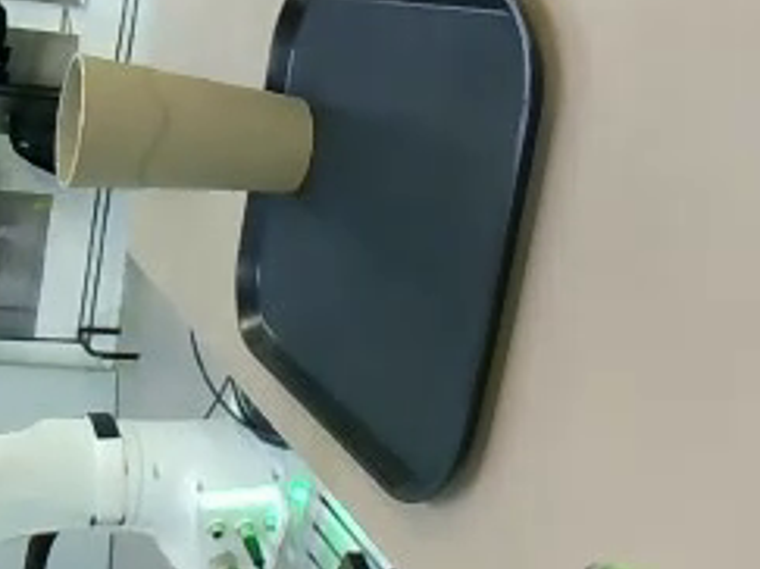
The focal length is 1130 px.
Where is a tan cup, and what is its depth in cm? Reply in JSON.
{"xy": [142, 126], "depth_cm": 68.3}
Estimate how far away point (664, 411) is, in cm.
40.2
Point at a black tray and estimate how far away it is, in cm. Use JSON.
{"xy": [370, 279], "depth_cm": 64.9}
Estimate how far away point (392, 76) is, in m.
0.64
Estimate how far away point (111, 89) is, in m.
0.68
